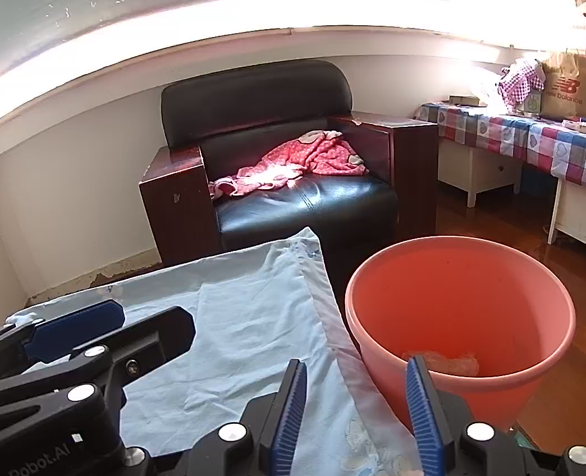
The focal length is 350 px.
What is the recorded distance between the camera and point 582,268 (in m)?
1.04

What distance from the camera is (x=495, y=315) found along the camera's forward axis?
36.5cm

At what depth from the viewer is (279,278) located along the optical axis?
17.02 inches

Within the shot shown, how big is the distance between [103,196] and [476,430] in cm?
169.4

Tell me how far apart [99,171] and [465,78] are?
2059 millimetres

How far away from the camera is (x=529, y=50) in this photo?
160.4cm

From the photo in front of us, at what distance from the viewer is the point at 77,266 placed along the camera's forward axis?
5.001 ft

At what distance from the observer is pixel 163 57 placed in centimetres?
126.7

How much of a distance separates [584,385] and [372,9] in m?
1.82

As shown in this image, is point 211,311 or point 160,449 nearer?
point 160,449

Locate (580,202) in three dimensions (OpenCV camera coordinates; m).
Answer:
(1.135, -0.185, 1.035)

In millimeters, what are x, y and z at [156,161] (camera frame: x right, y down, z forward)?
(-475, -266, 1110)

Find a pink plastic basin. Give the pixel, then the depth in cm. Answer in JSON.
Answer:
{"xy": [461, 319], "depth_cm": 39.4}

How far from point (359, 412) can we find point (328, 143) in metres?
1.17

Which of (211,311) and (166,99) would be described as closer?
(211,311)

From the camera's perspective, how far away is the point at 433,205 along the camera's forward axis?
1.12 m

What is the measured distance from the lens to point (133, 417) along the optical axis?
0.27 meters

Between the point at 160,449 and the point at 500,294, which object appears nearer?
the point at 160,449
